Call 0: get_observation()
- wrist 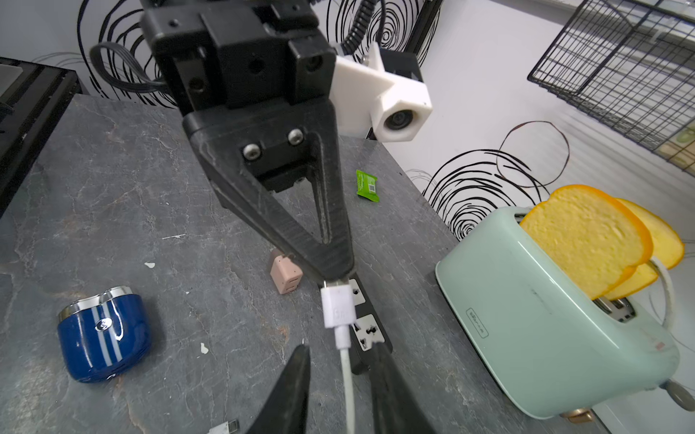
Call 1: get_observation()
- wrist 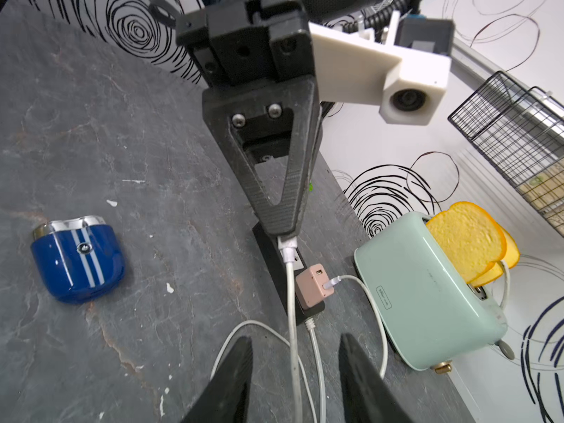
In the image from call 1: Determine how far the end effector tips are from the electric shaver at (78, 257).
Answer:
21.3 cm
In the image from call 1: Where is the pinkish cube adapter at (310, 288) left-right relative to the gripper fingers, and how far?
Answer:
right 1.6 cm
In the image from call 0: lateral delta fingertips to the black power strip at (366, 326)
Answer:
right 3.0 cm
